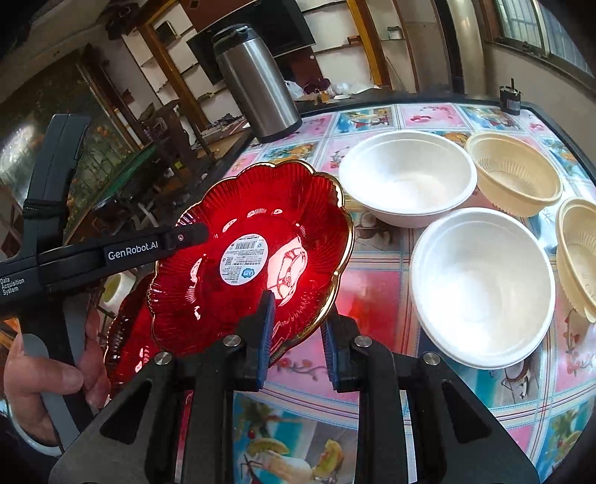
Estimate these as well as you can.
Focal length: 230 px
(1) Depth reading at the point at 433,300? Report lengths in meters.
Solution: 0.145 metres.
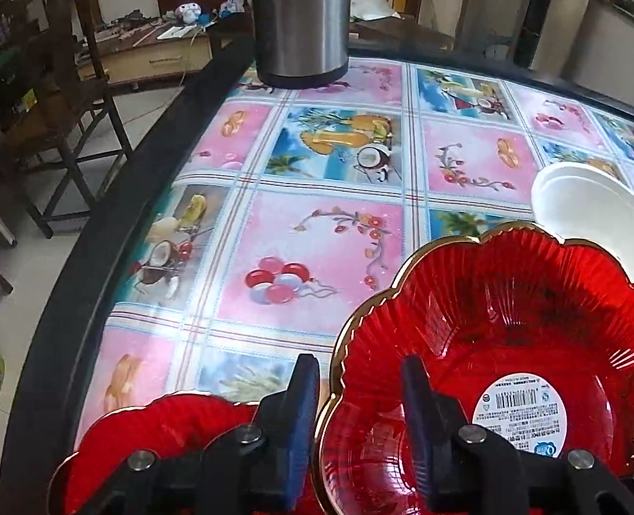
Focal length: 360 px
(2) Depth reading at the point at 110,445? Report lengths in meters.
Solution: 0.146 metres.
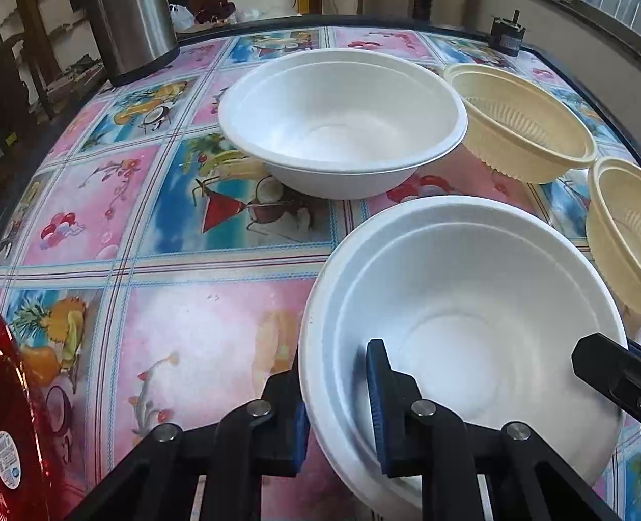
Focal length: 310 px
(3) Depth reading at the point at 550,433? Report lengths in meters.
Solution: 0.088 metres.
